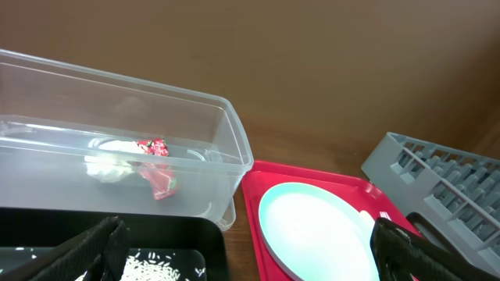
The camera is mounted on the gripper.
Quick check: fingertips to the black tray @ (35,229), along the approach axis, how far?
About 92 mm, forward only.
In the gripper's own coordinates, how far up or down is the light-blue plate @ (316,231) from its approach axis?
201 mm down relative to the gripper axis.
How far must the arm move sideways so the gripper is aligned with the black tray?
My estimate is 187 mm to the left.
How far forward must the end effector still travel before its fingertips come level with the light-blue plate?
Looks like 196 mm.
